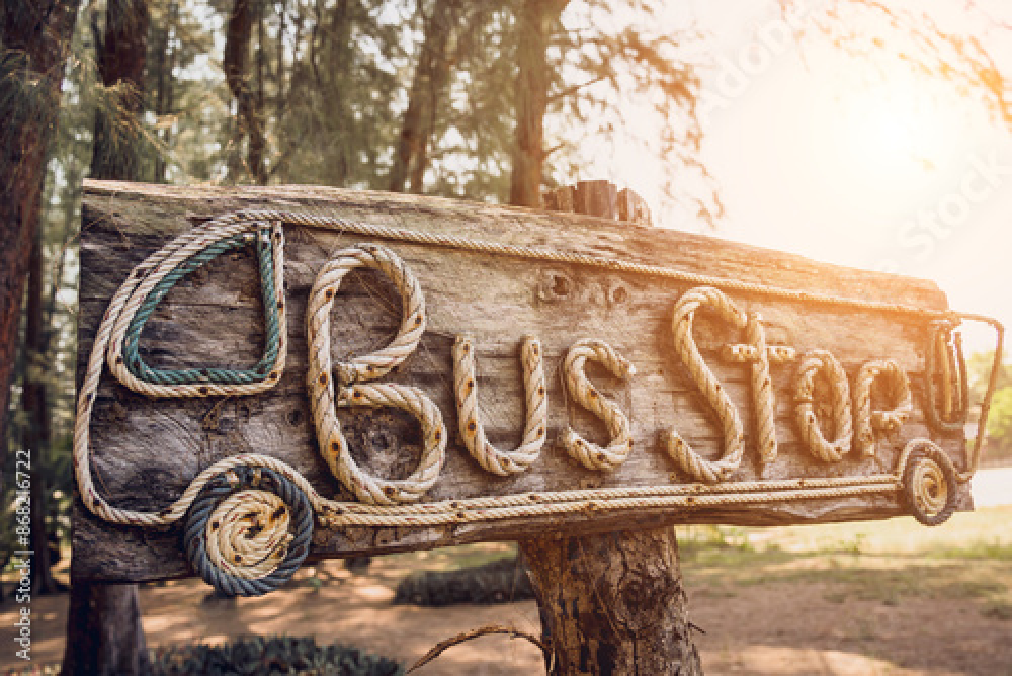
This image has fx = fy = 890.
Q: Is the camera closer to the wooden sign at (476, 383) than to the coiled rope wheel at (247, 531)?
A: no
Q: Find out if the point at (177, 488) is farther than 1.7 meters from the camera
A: no
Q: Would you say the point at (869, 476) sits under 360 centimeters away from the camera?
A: yes
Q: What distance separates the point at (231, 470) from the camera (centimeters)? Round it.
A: 96 centimeters
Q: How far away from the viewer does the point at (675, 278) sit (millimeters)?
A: 1317 millimeters
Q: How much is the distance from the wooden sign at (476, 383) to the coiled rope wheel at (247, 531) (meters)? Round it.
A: 0.33 meters
